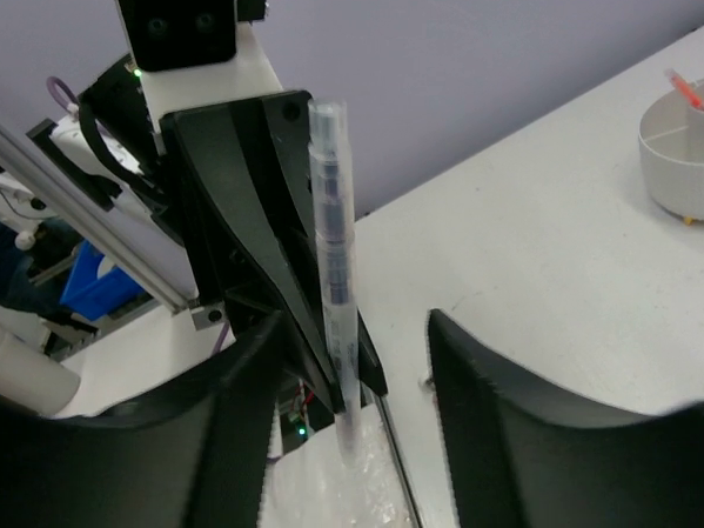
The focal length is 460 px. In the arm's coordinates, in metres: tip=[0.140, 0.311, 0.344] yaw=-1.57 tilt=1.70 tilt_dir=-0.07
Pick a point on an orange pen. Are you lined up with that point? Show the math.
Orange pen: pixel (682, 86)
Going straight down, the gripper lands at: (365, 320)
Gap right in the image: about 0.246 m
Gap up in the image: about 0.324 m
Image right, in the arm's axes = (cos(yaw), sin(yaw)) = (cos(-1.57), sin(-1.57)) = (0.001, -1.000)
Image up, in the arm's axes = (-sin(yaw), cos(yaw)) = (1.000, 0.001)
Move = gap right * image right + gap up * image up = 0.246 * (0.001, -1.000) + 0.324 * (1.000, 0.001) = (0.324, -0.246) m
New position = tip + move = (0.140, 0.311) + (0.324, -0.246) = (0.464, 0.065) m
Length of the move = sqrt(0.324^2 + (-0.246)^2) = 0.407 m
Lined up (within 0.02 m)? 0.407 >= 0.02, so no
